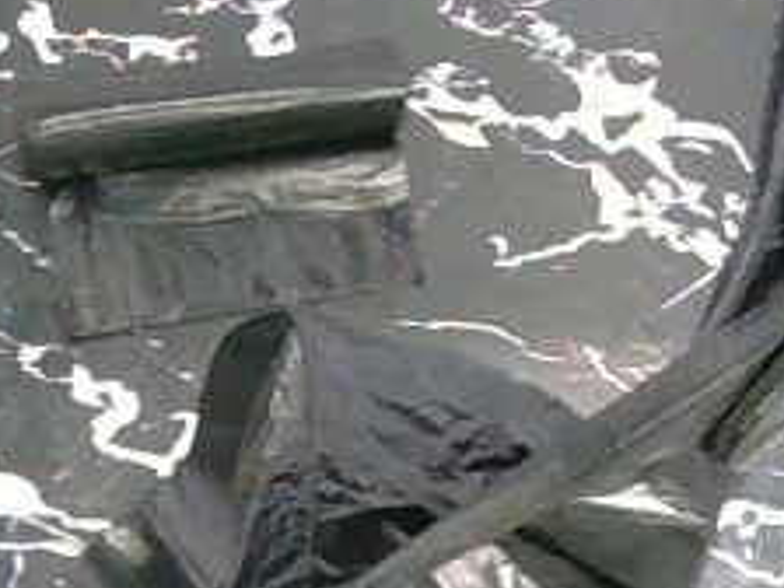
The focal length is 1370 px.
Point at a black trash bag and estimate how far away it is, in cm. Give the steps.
Position in the image: (211, 187)
Edges: (49, 212), (402, 158)
Apparent span = √((402 - 49)² + (212 - 158)²) = 357 px
Physical span ≈ 11.6 cm
Distance = focal length · physical span / apparent span = 1370 · 11.6 / 357 = 44.5 cm
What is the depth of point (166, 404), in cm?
42.5
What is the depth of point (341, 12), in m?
0.460
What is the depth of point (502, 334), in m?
0.439
